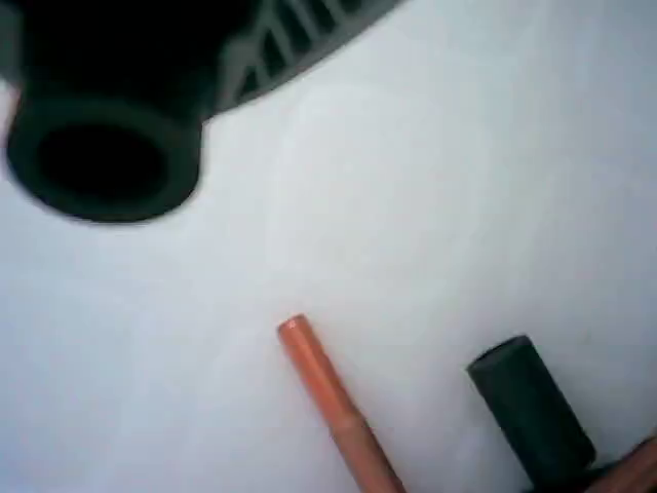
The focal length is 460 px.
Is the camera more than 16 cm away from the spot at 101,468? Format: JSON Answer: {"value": true}
